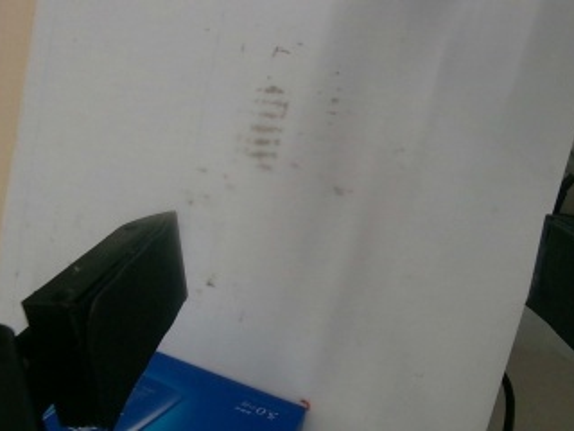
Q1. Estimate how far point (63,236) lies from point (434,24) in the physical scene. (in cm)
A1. 39.4 centimeters

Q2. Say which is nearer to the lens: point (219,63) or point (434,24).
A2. point (434,24)

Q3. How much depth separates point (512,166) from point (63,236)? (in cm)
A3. 12.2 centimeters

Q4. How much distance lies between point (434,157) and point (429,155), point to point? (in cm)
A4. 0.4 centimeters

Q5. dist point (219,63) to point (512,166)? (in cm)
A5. 25.8 centimeters

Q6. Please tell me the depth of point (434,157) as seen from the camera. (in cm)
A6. 29.9 centimeters

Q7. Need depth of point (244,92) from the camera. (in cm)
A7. 34.3 centimeters

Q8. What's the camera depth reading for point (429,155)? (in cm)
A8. 30.0 centimeters

